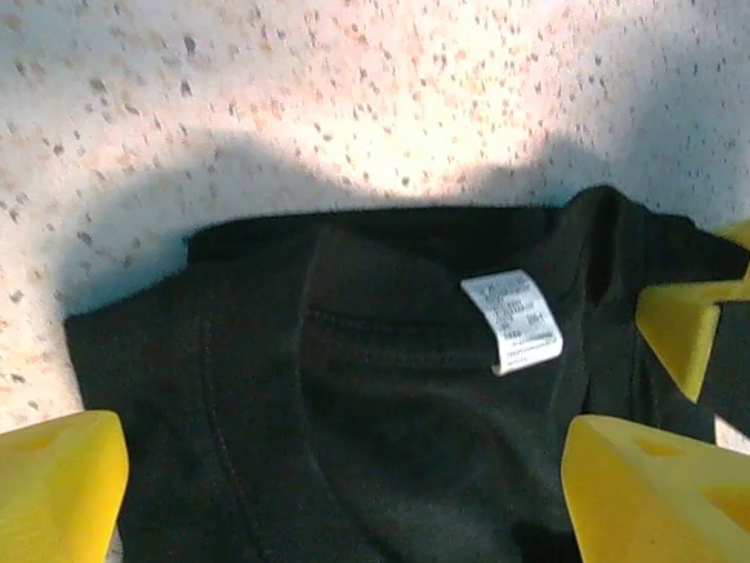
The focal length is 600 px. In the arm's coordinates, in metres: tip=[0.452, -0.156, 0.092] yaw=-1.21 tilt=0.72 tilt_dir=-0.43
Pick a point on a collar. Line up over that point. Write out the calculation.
Collar: at (404, 340)
Going straight down, the gripper lands at: (228, 378)
Offset right in the image ≈ 0.045 m
Offset up in the image ≈ 0.006 m
Image right, in the arm's axes = (cos(yaw), sin(yaw)) = (cos(-1.21), sin(-1.21)) = (0.353, -0.936)
Image up, in the arm's axes = (-sin(yaw), cos(yaw)) = (0.936, 0.353)
Move = offset right × image right + offset up × image up = 0.045 × (0.353, -0.936) + 0.006 × (0.936, 0.353) = (0.022, -0.040) m
New position = tip + move = (0.452, -0.156) + (0.022, -0.040) = (0.474, -0.196) m
Length of the move = √(0.022² + (-0.040)²) = 0.046 m
Lined up already (within 0.02 m)? 0.046 ≥ 0.02, so no
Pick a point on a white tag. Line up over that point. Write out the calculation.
White tag: at (512, 319)
Going straight down, the gripper lands at: (228, 378)
Offset right in the image ≈ 0.079 m
Offset up in the image ≈ 0.009 m
Image right, in the arm's axes = (cos(yaw), sin(yaw)) = (cos(-1.21), sin(-1.21)) = (0.353, -0.936)
Image up, in the arm's axes = (-sin(yaw), cos(yaw)) = (0.936, 0.353)
Move = offset right × image right + offset up × image up = 0.079 × (0.353, -0.936) + 0.009 × (0.936, 0.353) = (0.036, -0.071) m
New position = tip + move = (0.452, -0.156) + (0.036, -0.071) = (0.488, -0.227) m
Length of the move = √(0.036² + (-0.071)²) = 0.080 m
Lined up already (within 0.02 m)? 0.080 ≥ 0.02, so no
